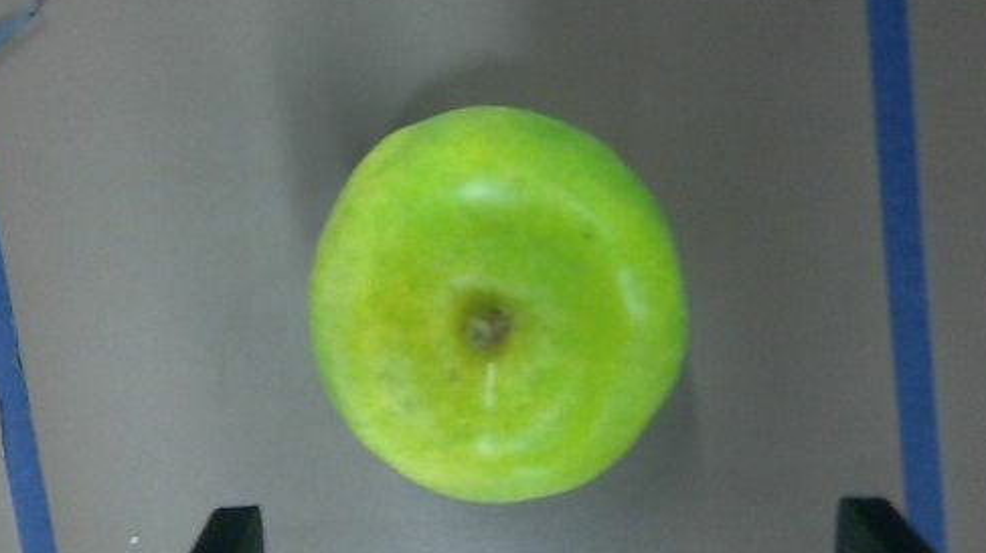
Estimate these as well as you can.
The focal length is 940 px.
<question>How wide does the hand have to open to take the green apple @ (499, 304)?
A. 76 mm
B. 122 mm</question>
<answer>A</answer>
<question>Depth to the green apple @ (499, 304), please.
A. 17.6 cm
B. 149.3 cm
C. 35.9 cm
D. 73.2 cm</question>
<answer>A</answer>
